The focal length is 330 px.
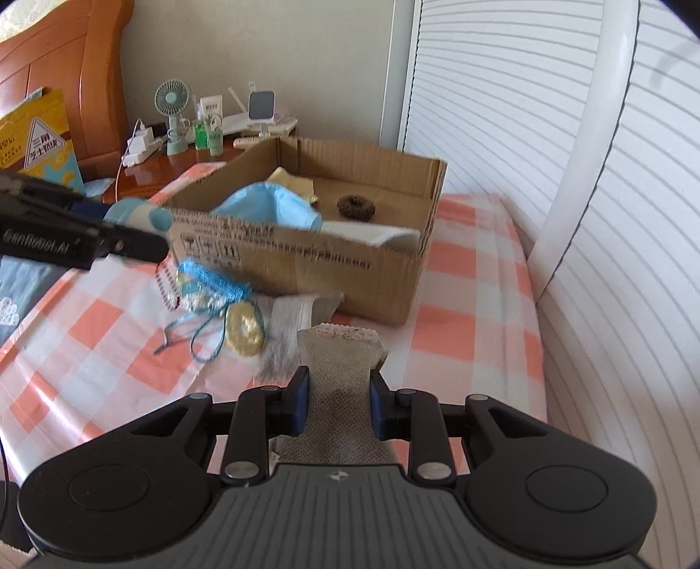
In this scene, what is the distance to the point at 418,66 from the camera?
28.91 inches

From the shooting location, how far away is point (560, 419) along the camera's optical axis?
315 mm

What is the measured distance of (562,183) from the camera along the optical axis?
0.291m

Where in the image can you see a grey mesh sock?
[339, 377]

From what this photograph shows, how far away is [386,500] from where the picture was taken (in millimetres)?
53

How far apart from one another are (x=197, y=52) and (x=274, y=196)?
823 millimetres

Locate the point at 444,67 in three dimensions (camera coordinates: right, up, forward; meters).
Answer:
(0.241, 0.542, 0.591)

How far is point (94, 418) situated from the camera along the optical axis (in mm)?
197

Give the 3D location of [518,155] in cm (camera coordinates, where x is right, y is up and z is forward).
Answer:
(27.5, 22.4, 41.6)

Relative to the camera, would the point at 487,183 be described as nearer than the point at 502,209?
No

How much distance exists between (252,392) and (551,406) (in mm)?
391

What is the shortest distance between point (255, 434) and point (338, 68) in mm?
1034

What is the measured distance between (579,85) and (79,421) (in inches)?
24.71

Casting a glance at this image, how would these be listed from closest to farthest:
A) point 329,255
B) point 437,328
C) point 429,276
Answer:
point 329,255, point 437,328, point 429,276

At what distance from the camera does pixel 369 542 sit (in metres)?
0.043

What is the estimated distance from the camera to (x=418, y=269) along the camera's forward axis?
229 millimetres

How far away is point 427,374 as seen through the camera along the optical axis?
0.246 m

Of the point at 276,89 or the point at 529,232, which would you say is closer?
the point at 529,232
